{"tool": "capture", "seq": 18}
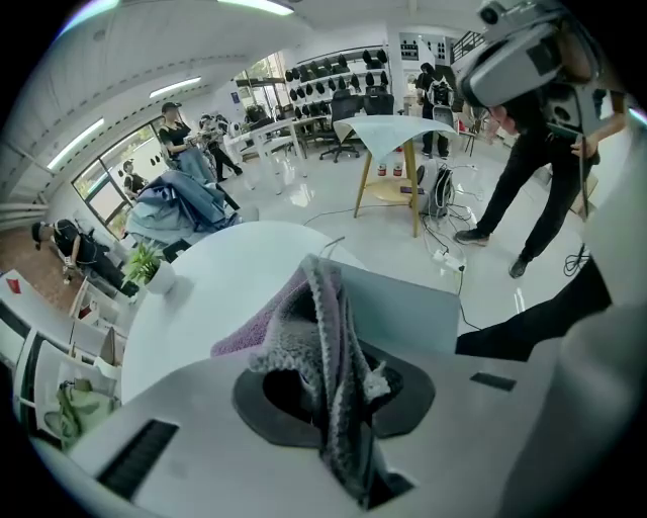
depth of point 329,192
1573 mm
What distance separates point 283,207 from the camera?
1541 mm
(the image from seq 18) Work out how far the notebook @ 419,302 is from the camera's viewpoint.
114 mm
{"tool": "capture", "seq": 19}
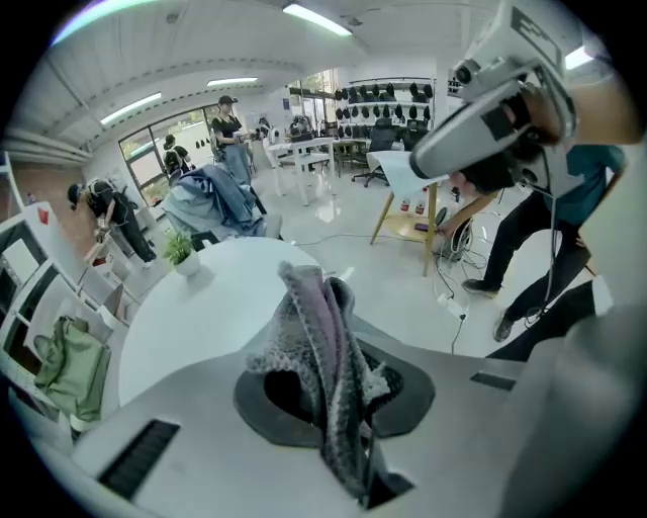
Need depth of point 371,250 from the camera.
1230 mm
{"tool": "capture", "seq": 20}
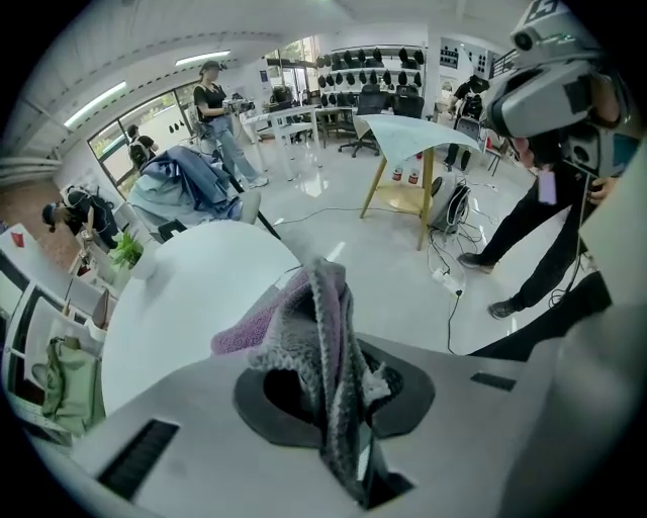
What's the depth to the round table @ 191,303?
155 mm
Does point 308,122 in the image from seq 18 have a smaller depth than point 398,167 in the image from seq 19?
no
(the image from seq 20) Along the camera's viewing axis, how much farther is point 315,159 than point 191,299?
1925 mm
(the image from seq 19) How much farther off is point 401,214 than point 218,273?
780 mm
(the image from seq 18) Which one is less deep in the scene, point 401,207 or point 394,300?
point 394,300
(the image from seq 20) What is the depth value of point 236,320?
138 mm
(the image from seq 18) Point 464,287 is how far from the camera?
704 mm
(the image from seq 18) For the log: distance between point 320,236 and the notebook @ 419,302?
139 mm
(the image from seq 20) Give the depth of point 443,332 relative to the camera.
636 mm
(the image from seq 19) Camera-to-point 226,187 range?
667 mm
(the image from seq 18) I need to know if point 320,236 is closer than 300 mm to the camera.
yes
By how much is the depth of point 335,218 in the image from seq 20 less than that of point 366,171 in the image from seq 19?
1671 mm
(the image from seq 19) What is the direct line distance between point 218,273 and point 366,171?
3366 mm
